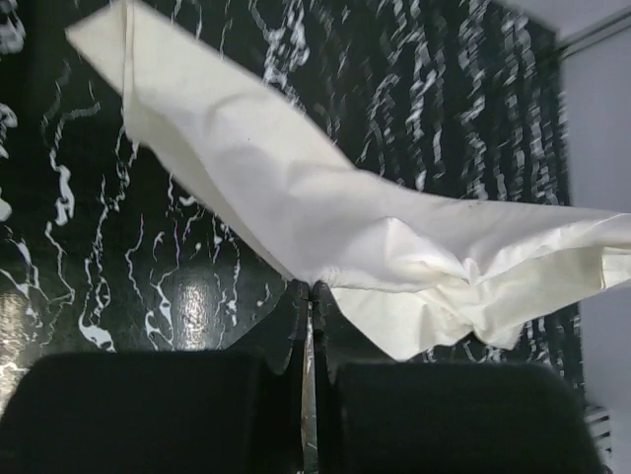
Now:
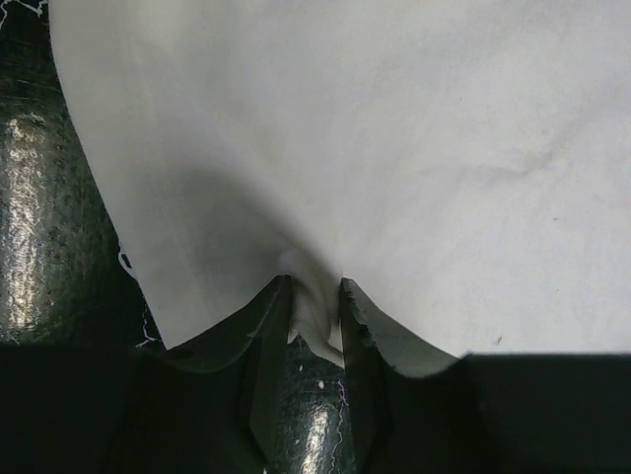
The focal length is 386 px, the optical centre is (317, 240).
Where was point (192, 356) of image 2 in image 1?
on the gripper
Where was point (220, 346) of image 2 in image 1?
on the gripper
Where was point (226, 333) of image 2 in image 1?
on the gripper
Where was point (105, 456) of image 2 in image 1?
on the gripper
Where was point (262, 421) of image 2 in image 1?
on the gripper
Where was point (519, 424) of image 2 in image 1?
on the gripper
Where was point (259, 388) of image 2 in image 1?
on the gripper
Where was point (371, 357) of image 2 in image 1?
on the gripper
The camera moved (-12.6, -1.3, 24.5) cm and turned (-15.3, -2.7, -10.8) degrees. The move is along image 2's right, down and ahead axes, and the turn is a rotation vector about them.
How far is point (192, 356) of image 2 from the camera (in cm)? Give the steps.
Match in image 1: it moves with the camera, so can't triangulate
Depth: about 7.4 cm
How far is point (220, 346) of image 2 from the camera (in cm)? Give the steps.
Match in image 1: it moves with the camera, so can't triangulate
Depth: about 8.1 cm
